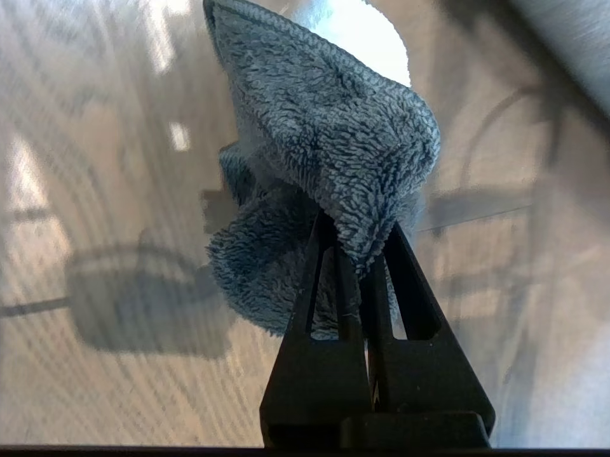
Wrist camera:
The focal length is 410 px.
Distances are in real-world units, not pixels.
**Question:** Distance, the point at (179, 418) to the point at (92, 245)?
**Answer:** ~14 centimeters

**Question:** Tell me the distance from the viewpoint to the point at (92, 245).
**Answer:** ~24 centimeters

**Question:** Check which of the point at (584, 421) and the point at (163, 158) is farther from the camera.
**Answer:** the point at (584, 421)

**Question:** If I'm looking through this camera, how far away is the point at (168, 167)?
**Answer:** ~24 centimeters

